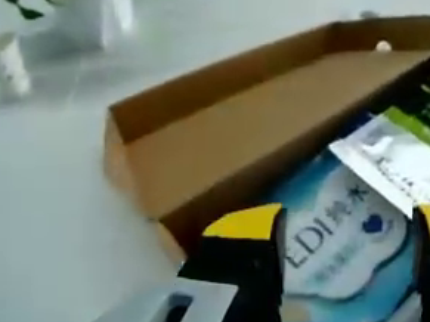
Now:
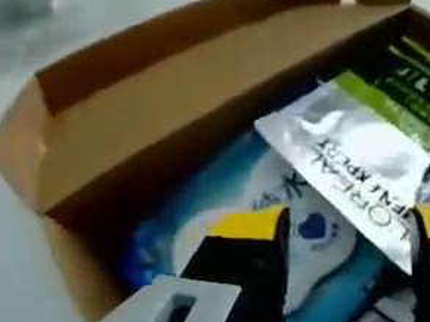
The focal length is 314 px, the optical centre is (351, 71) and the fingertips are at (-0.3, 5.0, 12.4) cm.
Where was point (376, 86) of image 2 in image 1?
[414, 117]
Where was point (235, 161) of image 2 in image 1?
[311, 177]
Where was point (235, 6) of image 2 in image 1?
[289, 52]
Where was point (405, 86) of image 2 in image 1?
out of view
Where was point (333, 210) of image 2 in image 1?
[391, 209]
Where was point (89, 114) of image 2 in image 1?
[162, 144]
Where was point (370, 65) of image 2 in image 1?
[407, 101]
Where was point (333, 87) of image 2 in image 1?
[382, 119]
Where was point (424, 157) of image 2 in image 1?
out of view
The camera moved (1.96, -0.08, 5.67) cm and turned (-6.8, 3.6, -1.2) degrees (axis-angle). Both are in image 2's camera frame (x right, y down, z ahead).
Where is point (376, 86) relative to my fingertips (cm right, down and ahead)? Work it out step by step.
In image 1: (414, 117)
Lens distortion: too large to triangulate
Depth by eye ≈ 19.9 cm
Right of the camera = (x - centre x) · depth / focal length = (376 - 351) · 19.9 / 314 = 1.6 cm
Down from the camera = (y - centre y) · depth / focal length = (86 - 71) · 19.9 / 314 = 1.0 cm
From the fingertips = (right, down, depth) - fingertips = (1.6, 1.0, 19.9) - (-0.3, 5.0, 12.4) = (1.9, -4.0, 7.5) cm
Between the fingers? no
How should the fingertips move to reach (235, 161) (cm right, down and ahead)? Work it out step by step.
In image 1: (311, 177)
Lens distortion: too large to triangulate
Depth by eye ≈ 16.0 cm
Right of the camera ≈ -6.4 cm
Down from the camera ≈ 5.0 cm
From the fingertips = (right, down, depth) - fingertips = (-6.4, 5.0, 16.0) - (-0.3, 5.0, 12.4) = (-6.1, 0.0, 3.6) cm
Between the fingers? no
